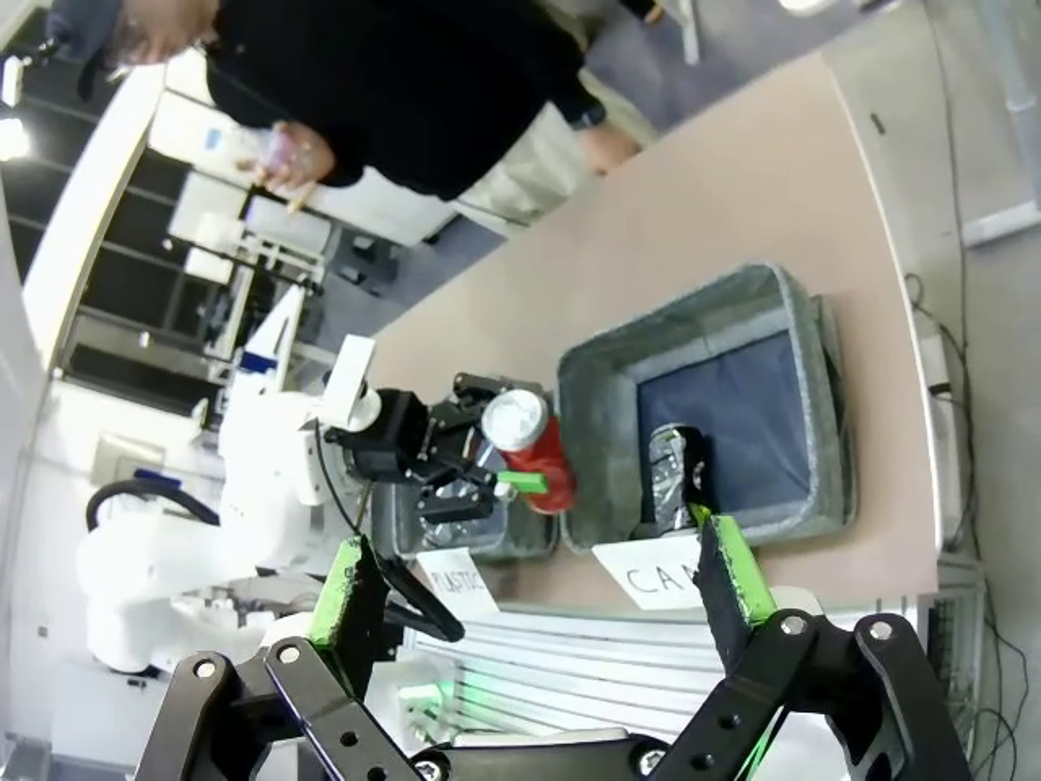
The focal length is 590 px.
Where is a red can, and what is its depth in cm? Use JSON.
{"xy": [518, 422], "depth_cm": 44.1}
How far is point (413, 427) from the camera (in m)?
0.494
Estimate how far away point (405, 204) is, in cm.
324.9
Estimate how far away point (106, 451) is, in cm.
472.0
